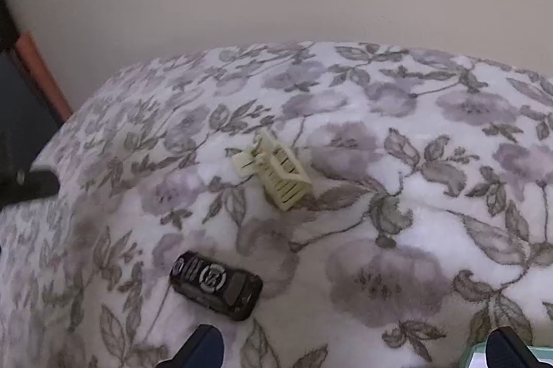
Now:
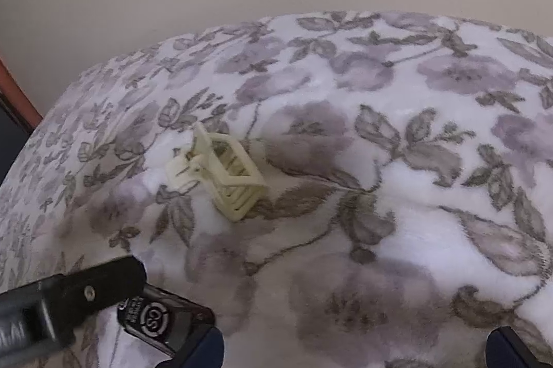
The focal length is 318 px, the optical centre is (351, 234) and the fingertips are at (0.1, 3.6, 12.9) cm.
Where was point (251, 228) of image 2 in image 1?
[296, 216]
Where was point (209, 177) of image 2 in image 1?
[268, 171]
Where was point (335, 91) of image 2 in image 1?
[369, 114]
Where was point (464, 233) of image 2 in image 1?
[464, 230]
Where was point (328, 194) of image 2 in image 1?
[361, 194]
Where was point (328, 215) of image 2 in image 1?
[360, 210]
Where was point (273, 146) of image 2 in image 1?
[317, 154]
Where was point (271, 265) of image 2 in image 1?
[312, 245]
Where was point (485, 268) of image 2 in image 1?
[479, 257]
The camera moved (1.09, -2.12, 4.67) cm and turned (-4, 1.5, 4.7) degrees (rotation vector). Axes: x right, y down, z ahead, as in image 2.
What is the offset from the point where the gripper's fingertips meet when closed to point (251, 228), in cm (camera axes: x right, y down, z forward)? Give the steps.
In image 1: (296, 216)
Lens distortion: too large to triangulate
Depth by eye ≈ 17.7 cm
Right of the camera ≈ -5.8 cm
Down from the camera ≈ -0.3 cm
From the fingertips = (right, down, depth) - fingertips = (-5.8, -0.3, 17.7) - (0.1, 3.6, 12.9) = (-5.9, -3.9, 4.8) cm
Between the fingers? no
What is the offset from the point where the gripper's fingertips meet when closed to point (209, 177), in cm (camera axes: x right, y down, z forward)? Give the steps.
In image 1: (268, 171)
Lens distortion: too large to triangulate
Depth by eye ≈ 15.6 cm
Right of the camera ≈ -7.6 cm
Down from the camera ≈ -3.0 cm
From the fingertips = (right, down, depth) - fingertips = (-7.6, -3.0, 15.6) - (0.1, 3.6, 12.9) = (-7.7, -6.6, 2.7) cm
Between the fingers? no
